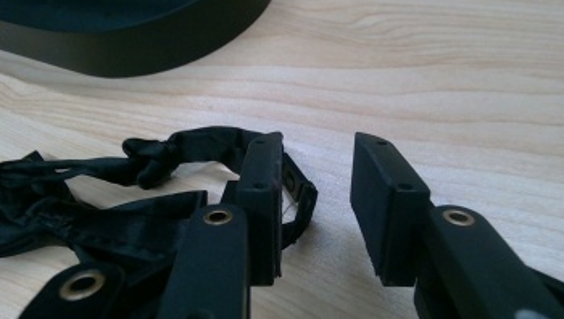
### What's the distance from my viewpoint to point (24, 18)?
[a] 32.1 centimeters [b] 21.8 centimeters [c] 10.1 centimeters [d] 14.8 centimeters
[b] 21.8 centimeters

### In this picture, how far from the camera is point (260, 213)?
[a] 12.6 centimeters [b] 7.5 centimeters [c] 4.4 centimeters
[b] 7.5 centimeters

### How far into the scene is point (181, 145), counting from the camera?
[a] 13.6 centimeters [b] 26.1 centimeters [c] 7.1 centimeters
[a] 13.6 centimeters

